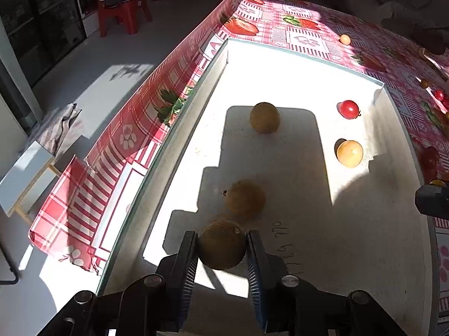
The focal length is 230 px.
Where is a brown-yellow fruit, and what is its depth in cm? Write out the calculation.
Pixel: (220, 250)
Edge pixels: (198, 244), (245, 244)
Apparent size = 245 − 198 = 47 px
Physical size ≈ 2.3 cm
Depth = focal length × physical size ÷ apparent size = 230 × 2.3 ÷ 47 = 11.3 cm
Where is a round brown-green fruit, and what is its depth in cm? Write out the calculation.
Pixel: (245, 198)
Edge pixels: (233, 214), (257, 184)
Apparent size = √((257 − 233)² + (214 − 184)²) = 38 px
Physical size ≈ 2.4 cm
Depth = focal length × physical size ÷ apparent size = 230 × 2.4 ÷ 38 = 14.5 cm
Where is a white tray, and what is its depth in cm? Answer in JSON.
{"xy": [354, 230], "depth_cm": 14.9}
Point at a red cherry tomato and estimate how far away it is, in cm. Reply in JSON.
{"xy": [348, 108], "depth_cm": 20.7}
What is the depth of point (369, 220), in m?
0.154
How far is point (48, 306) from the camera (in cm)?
56.2
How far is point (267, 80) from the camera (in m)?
0.245
